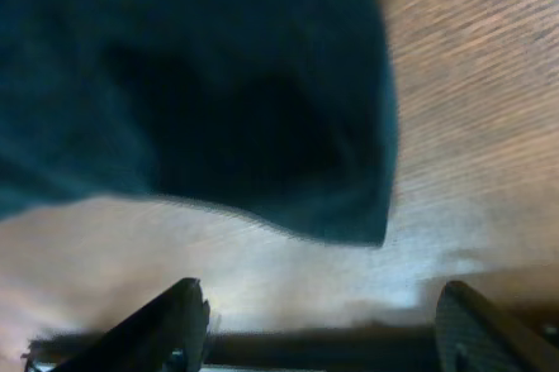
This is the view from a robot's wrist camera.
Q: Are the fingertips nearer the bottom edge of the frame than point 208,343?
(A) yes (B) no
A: B
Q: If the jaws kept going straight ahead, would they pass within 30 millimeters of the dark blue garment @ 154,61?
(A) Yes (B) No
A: B
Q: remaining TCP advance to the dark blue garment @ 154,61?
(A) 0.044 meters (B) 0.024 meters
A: A
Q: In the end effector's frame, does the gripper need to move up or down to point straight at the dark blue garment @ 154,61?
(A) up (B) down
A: A
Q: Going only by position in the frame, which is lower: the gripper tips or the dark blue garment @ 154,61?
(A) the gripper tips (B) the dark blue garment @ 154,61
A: A
